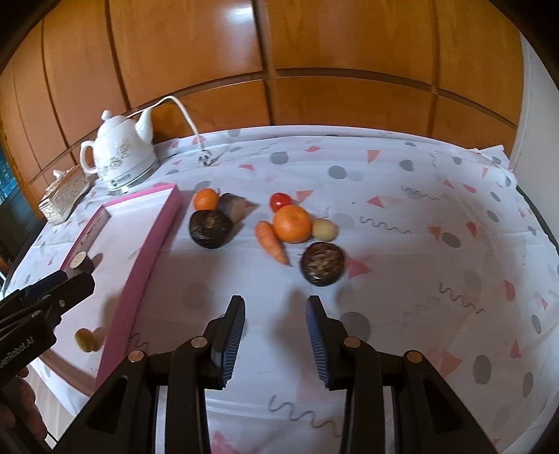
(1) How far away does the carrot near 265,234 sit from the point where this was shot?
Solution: Estimated at 22.1 centimeters.
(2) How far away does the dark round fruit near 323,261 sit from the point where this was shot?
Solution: Estimated at 18.5 centimeters.
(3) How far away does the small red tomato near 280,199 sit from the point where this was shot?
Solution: Estimated at 25.4 centimeters.
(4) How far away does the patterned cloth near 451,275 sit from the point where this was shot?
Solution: Estimated at 17.8 centimeters.
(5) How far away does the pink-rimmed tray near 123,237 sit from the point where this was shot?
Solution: Estimated at 26.8 centimeters.
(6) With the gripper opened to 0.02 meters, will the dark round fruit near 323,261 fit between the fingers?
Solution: no
